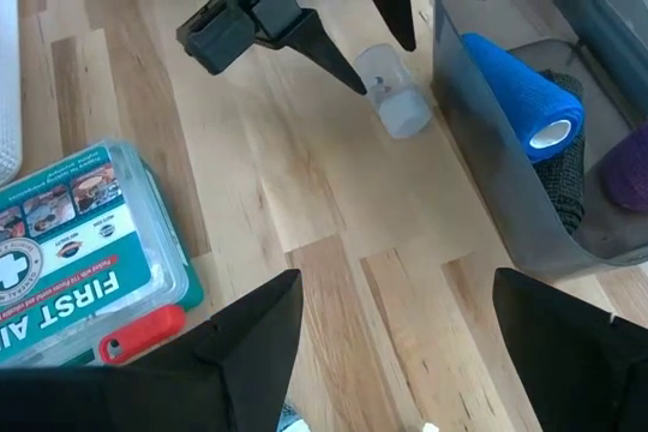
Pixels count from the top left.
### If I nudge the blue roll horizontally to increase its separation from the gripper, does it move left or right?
right

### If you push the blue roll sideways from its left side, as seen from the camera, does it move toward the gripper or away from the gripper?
away from the gripper

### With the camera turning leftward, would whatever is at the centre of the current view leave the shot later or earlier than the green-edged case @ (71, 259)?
earlier

